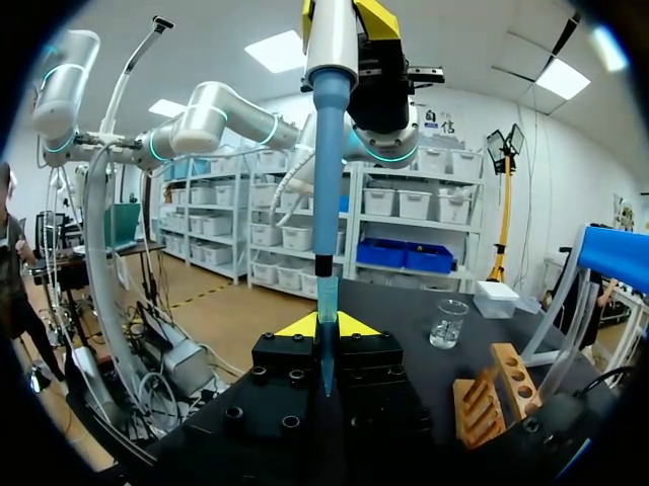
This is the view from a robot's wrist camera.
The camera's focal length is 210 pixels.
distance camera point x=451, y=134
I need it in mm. ~1918 mm
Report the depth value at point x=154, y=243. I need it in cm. ~100 cm
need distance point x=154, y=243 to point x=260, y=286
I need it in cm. ~159 cm
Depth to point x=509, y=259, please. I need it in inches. ~70 in
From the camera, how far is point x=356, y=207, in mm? ~1861 mm
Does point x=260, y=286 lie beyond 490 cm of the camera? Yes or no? No
